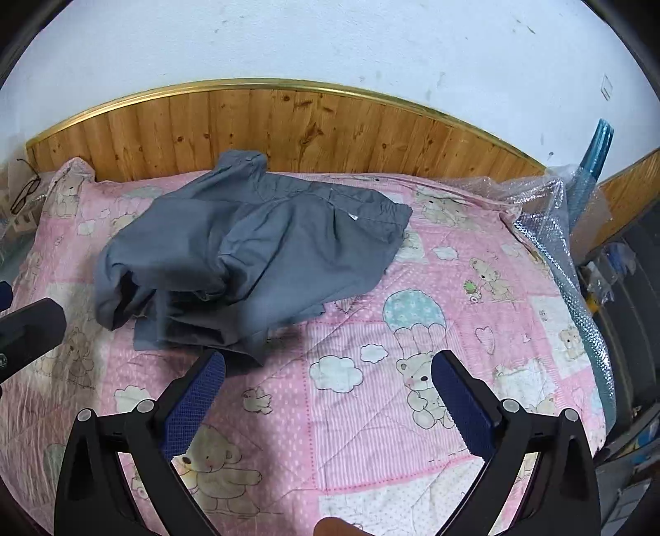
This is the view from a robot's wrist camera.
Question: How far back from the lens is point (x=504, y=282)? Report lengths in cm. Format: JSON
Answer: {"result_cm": 46}

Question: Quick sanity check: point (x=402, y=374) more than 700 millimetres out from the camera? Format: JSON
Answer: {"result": false}

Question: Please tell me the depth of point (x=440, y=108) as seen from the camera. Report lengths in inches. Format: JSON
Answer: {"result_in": 17}

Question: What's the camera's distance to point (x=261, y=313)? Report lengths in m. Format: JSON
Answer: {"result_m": 0.26}

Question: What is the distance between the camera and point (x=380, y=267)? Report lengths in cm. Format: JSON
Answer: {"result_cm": 37}

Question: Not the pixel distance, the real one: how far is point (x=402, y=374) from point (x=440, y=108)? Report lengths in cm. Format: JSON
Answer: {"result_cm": 55}

